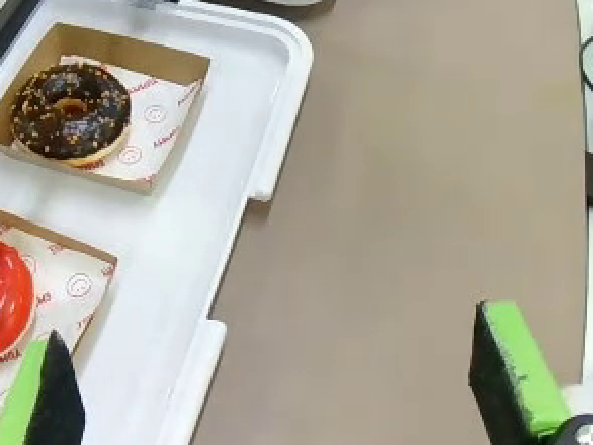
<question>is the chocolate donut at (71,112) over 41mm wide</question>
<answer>yes</answer>
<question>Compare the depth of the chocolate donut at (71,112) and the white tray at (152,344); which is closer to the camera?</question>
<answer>white tray</answer>
